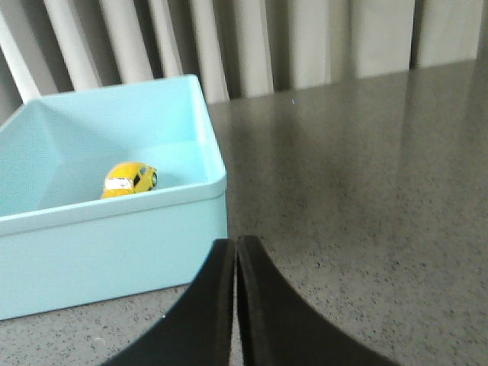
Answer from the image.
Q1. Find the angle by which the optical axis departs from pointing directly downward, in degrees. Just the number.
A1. 59

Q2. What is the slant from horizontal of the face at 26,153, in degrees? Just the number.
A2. 87

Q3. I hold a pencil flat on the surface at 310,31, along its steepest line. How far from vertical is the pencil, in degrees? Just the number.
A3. 5

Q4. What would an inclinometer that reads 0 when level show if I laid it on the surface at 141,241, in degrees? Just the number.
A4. 87

